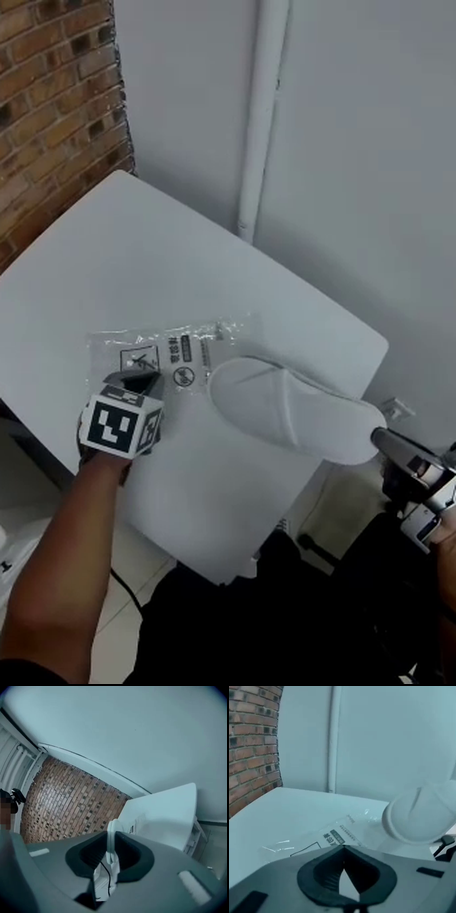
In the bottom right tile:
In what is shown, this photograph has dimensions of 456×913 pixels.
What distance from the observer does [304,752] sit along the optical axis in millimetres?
445

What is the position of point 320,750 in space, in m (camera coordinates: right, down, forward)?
(-0.126, -0.280, 0.429)

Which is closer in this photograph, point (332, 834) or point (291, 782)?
point (332, 834)

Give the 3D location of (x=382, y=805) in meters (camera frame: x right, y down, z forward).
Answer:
(0.217, 0.027, 0.423)

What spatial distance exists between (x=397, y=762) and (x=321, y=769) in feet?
1.451

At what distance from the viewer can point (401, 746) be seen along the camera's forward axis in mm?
354

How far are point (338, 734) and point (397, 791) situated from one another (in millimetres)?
484

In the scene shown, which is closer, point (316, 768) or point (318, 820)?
point (318, 820)

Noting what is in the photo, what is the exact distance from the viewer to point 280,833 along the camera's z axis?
0.196 metres

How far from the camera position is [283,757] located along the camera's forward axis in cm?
47.2

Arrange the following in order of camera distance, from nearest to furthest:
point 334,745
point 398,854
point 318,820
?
point 398,854, point 318,820, point 334,745

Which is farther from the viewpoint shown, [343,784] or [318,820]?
[343,784]

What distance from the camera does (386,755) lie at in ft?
1.294

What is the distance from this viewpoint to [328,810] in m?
0.326

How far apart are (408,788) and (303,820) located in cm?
61.0

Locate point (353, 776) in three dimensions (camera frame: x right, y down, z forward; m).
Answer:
(0.067, -0.140, 0.481)

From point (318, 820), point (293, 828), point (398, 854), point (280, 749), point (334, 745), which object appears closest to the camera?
point (398, 854)

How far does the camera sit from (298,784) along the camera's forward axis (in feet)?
1.806

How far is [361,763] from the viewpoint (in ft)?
1.445

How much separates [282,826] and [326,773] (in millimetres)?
371

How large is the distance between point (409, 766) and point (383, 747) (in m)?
0.191

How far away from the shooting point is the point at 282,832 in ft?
0.658

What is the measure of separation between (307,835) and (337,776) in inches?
15.11
